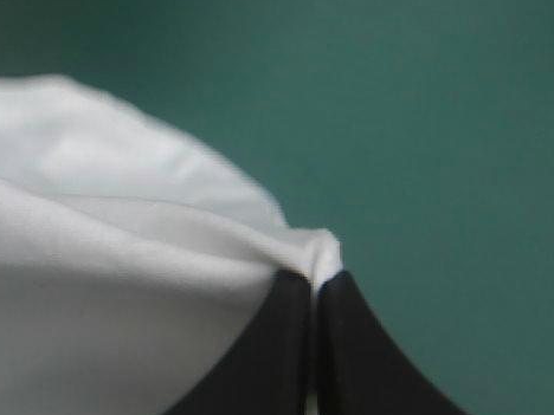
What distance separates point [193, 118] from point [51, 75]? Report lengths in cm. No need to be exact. approximately 11 cm
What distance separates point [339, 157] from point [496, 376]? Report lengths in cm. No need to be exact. approximately 19 cm
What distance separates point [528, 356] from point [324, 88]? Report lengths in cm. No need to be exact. approximately 25 cm
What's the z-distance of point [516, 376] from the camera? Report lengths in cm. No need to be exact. approximately 42 cm
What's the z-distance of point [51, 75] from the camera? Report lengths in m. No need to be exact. approximately 0.44 m
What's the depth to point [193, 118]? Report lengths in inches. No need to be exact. approximately 17 in
